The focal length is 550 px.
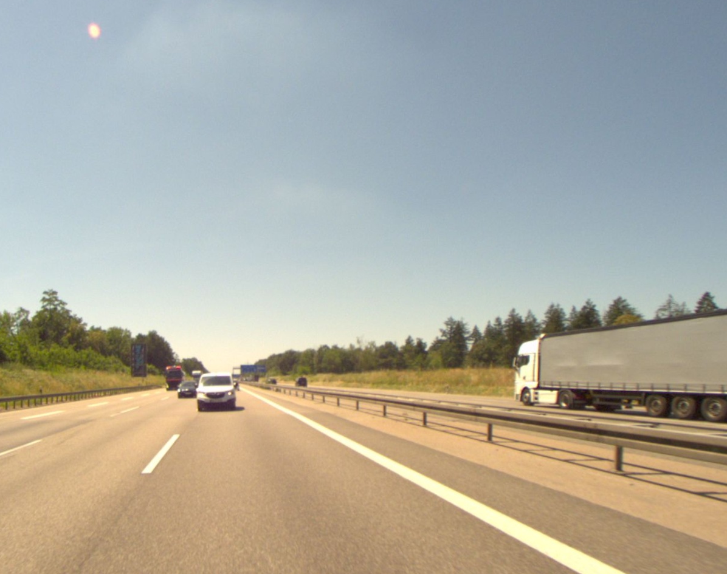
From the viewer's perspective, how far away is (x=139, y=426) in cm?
1713

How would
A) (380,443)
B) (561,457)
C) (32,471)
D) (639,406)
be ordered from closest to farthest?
(32,471)
(561,457)
(380,443)
(639,406)

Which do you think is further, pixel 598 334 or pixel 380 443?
pixel 598 334

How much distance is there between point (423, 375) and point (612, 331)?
178 feet

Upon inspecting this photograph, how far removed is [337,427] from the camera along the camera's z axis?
15.6 meters

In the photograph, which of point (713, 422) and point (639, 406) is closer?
point (713, 422)

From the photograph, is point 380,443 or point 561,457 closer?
point 561,457

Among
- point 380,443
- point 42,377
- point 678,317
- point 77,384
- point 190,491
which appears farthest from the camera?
point 77,384

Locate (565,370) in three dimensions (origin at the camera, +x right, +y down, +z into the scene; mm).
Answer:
(9580, 4447, 30590)

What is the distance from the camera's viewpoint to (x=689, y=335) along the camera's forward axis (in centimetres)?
2392

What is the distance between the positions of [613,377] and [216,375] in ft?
58.0

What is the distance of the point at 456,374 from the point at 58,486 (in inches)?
2518

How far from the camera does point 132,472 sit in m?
8.75

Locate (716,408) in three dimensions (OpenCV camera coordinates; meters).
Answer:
(11.96, 4.56, 22.56)

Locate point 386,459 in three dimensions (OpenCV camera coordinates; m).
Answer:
(0.34, 3.12, 10.02)

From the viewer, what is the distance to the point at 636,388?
26590mm

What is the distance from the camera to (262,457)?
10.1m

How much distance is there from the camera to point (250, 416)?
63.4ft

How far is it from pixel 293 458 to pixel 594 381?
2165 centimetres

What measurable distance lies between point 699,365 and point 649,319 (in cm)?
313

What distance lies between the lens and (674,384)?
79.0 ft

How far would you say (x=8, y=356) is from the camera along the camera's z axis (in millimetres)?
52090

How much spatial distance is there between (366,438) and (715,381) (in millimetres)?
15002
